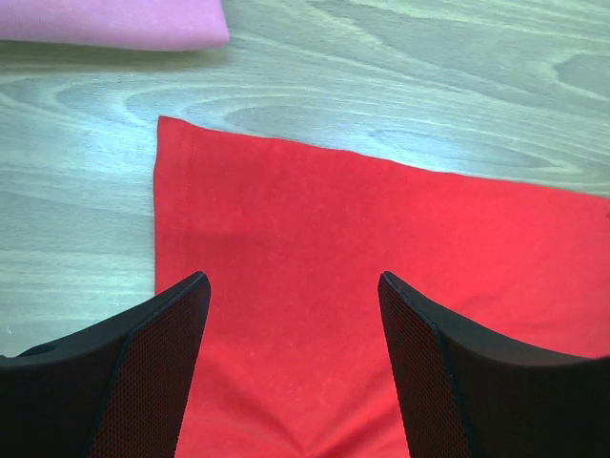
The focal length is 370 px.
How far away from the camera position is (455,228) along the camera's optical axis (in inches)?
10.97

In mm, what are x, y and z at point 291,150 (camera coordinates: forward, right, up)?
(240, -10, 53)

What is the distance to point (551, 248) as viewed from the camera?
0.995 feet

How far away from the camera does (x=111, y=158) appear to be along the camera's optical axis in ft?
0.713

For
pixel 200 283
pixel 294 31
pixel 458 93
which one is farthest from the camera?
pixel 458 93

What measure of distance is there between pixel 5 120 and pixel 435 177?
0.872 ft

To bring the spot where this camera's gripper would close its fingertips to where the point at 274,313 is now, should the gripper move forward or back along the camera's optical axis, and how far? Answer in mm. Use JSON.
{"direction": "forward", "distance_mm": 107}

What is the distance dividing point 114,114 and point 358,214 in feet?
0.536

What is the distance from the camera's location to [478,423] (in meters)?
0.064

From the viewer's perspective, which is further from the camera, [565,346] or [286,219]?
[565,346]

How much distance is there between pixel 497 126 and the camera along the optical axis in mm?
273

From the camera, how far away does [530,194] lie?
289 mm

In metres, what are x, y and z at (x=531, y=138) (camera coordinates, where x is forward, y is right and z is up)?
(0.282, 0.171, 0.072)

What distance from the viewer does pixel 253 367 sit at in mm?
260

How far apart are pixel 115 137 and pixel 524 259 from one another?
12.13 inches

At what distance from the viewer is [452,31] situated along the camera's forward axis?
0.828 feet

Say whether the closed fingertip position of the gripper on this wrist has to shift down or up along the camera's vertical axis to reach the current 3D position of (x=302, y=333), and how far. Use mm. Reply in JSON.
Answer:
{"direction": "down", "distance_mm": 52}

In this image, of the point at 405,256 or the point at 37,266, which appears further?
the point at 405,256

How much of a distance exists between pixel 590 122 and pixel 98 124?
1.163ft

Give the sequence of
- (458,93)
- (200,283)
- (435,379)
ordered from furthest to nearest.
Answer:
(458,93) > (200,283) > (435,379)

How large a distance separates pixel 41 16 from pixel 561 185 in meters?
0.348

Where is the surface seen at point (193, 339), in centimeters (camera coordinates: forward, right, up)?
(12.9, -4.0, -3.7)

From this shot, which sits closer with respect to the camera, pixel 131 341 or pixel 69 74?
pixel 131 341

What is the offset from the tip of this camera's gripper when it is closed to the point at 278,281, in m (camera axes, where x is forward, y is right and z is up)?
(0.104, -0.013, -0.014)

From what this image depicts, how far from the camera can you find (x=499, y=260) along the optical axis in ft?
0.961

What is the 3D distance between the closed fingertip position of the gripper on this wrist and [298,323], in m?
0.122

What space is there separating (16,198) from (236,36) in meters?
0.158
